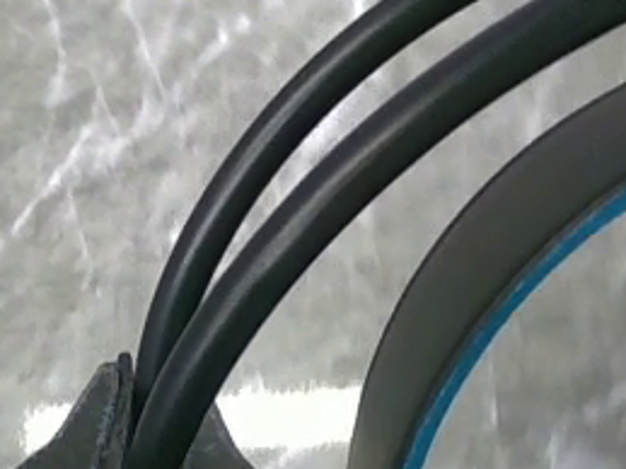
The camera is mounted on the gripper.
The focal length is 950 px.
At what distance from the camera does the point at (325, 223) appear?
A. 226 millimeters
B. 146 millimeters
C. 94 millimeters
C
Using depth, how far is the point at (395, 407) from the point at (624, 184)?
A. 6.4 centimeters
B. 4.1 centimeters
B
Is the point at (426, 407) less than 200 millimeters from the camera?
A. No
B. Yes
B
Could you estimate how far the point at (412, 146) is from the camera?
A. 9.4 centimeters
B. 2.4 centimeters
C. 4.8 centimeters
A
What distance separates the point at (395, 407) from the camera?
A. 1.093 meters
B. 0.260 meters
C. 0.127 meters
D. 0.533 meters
C
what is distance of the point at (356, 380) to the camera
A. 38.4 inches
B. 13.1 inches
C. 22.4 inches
B
